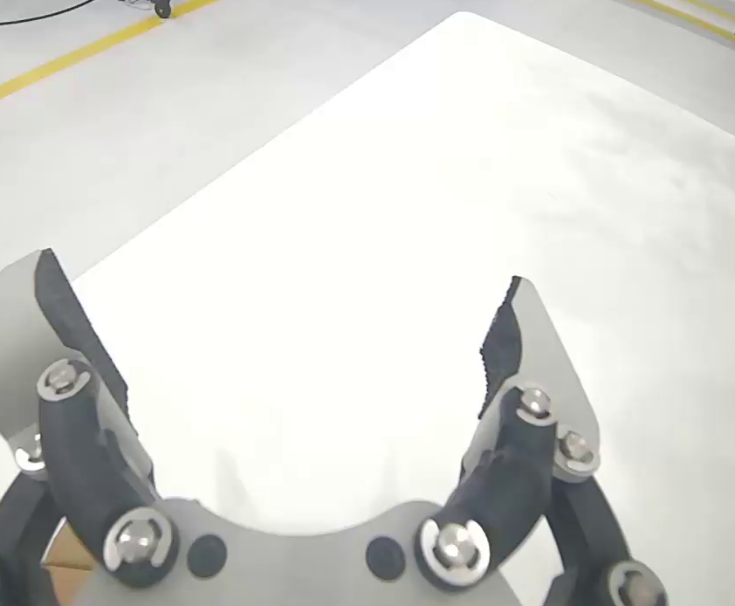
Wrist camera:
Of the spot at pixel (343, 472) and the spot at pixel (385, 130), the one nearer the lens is the spot at pixel (343, 472).
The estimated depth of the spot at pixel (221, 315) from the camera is 34.8 cm.
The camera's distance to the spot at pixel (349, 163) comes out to 47.5 cm.
